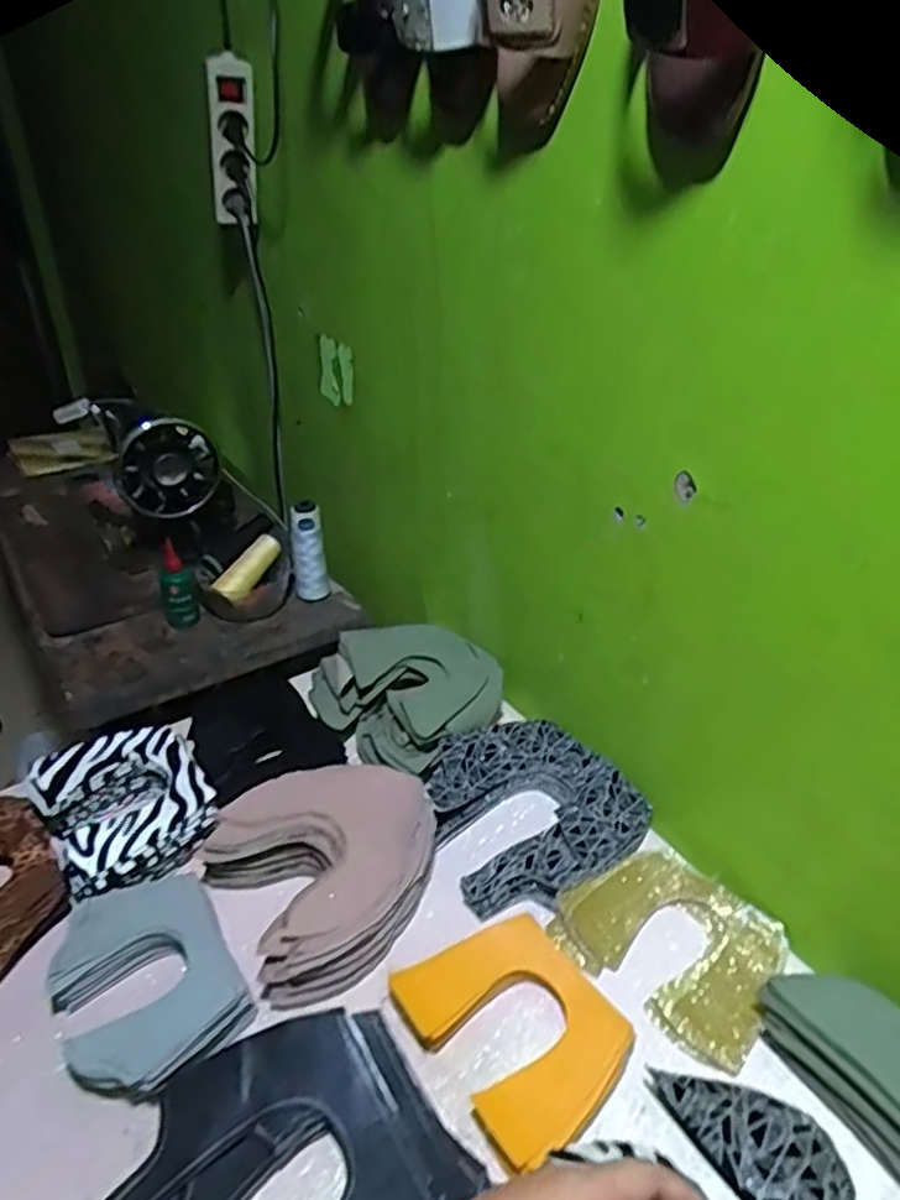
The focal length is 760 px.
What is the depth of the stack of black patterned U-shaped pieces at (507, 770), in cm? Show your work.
Endpoints: (435, 815), (651, 815)
True span: about 20.3 cm
Apparent span = 651 - 435 = 216 px
Distance from the camera = focal length * true span / apparent span = 760 * 20.3 / 216 = 71.4 cm
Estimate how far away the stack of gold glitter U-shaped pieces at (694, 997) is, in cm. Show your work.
Endpoints: (563, 892), (760, 1025)
True span: about 19.3 cm
Apparent span = sqrt((760 - 563)^2 + (1025 - 892)^2) = 238 px
Distance from the camera = focal length * true span / apparent span = 760 * 19.3 / 238 = 61.6 cm
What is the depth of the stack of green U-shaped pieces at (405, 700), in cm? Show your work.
Endpoints: (308, 699), (501, 699)
True span: about 21.0 cm
Apparent span = 501 - 308 = 193 px
Distance from the camera = focal length * true span / apparent span = 760 * 21.0 / 193 = 82.7 cm
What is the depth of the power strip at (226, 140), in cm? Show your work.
Endpoints: (225, 50), (235, 224)
True span: about 21.6 cm
Apparent span = sqrt((235 - 225)^2 + (224 - 50)^2) = 174 px
Distance from the camera = focal length * true span / apparent span = 760 * 21.6 / 174 = 94.3 cm
